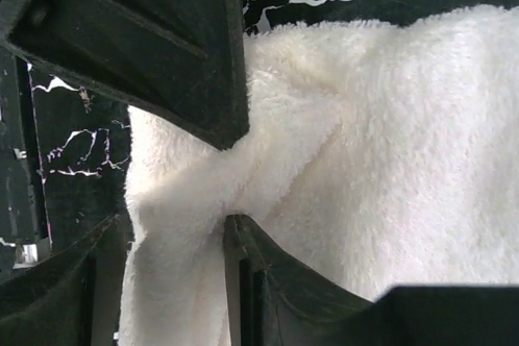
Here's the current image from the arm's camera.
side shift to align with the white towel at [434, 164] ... Right by 7.3 cm.
